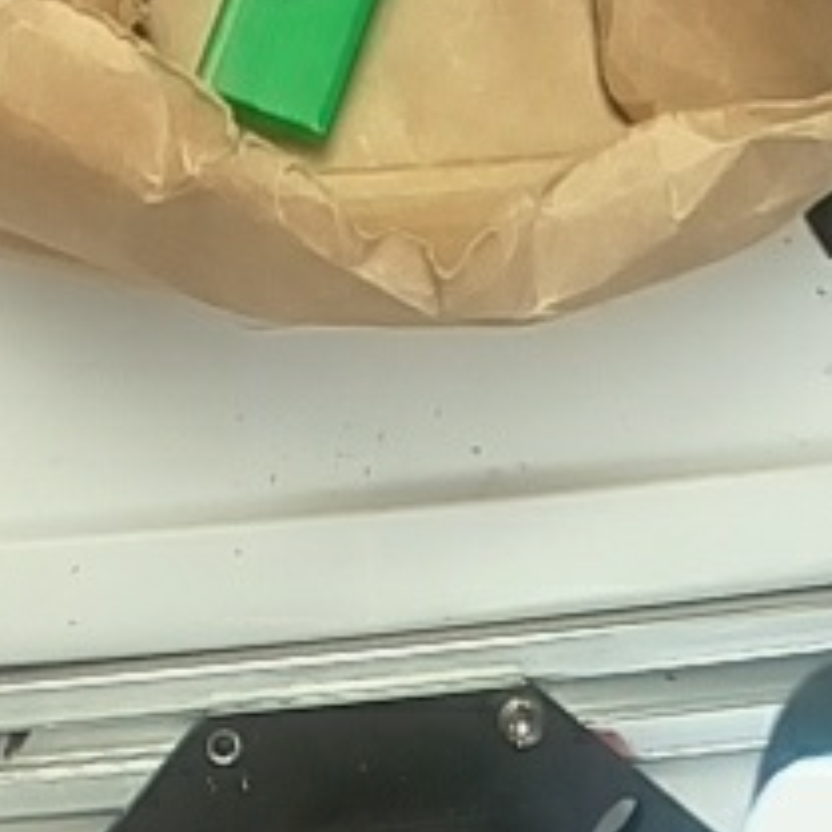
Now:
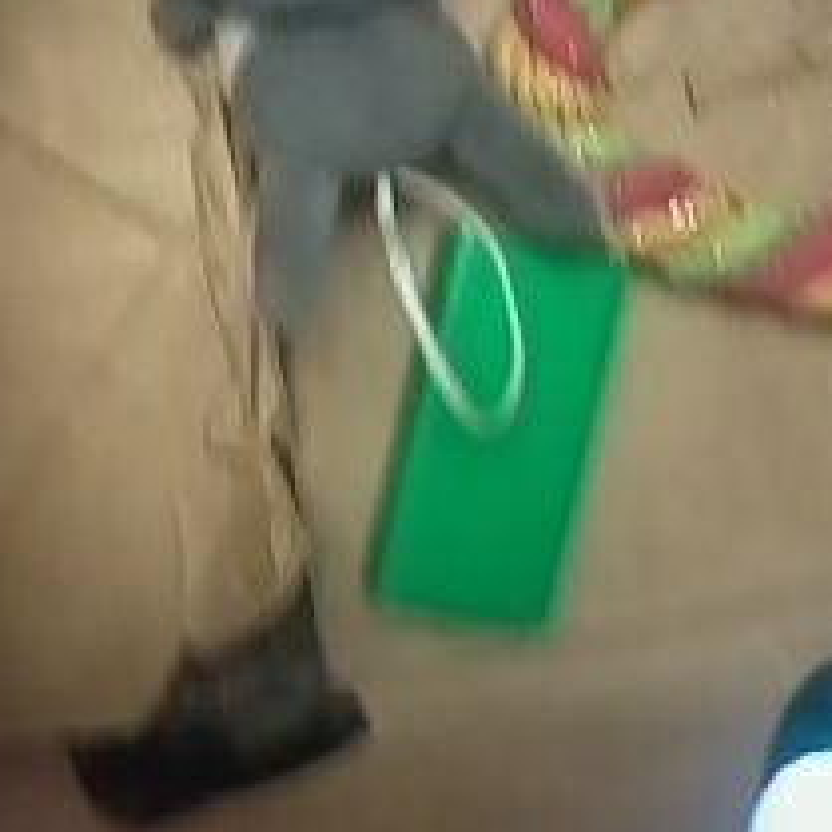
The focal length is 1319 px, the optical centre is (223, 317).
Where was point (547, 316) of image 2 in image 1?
out of view
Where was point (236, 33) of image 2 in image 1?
out of view
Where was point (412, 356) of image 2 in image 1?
out of view
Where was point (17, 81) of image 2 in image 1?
out of view
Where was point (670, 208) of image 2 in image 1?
out of view
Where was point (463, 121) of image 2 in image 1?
out of view
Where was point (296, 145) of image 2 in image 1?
out of view
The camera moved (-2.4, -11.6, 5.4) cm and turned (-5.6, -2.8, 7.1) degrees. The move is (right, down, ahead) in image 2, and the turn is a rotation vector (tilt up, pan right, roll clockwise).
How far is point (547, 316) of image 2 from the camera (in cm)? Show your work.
Same point in image 1: out of view, so can't triangulate
Depth by eye ≈ 20.8 cm
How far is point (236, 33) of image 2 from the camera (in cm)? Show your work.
Same point in image 1: out of view, so can't triangulate
Depth by eye ≈ 19.6 cm
